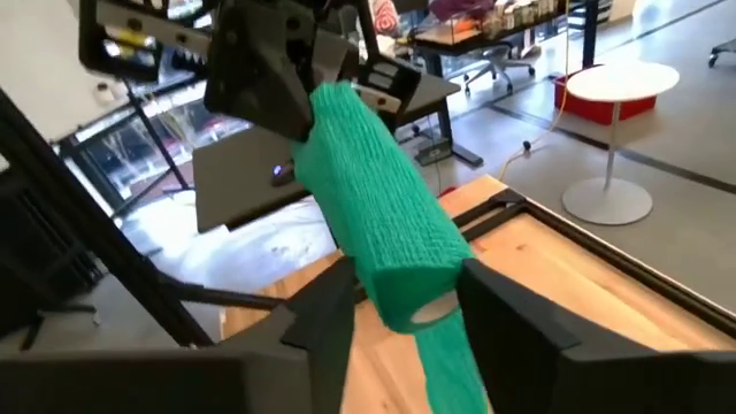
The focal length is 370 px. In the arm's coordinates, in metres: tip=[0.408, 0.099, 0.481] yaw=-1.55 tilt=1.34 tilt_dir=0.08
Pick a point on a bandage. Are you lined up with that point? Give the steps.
Bandage: at (385, 235)
Going straight down, the gripper lands at: (410, 270)
Error right in the picture ≈ -0.006 m
Error up in the picture ≈ 0.009 m
Picture right, in the arm's axes = (cos(yaw), sin(yaw)) = (cos(-1.55), sin(-1.55)) = (0.021, -1.000)
Picture up, in the arm's axes = (-sin(yaw), cos(yaw)) = (1.000, 0.021)
Move = error right * picture right + error up * picture up = -0.006 * (0.021, -1.000) + 0.009 * (1.000, 0.021) = (0.009, 0.006) m
Target = tip + move = (0.408, 0.099) + (0.009, 0.006) = (0.417, 0.105) m
Distance to move = sqrt(0.009^2 + 0.006^2) = 0.011 m
Lined up (within 0.02 m)? 0.011 < 0.02, so yes
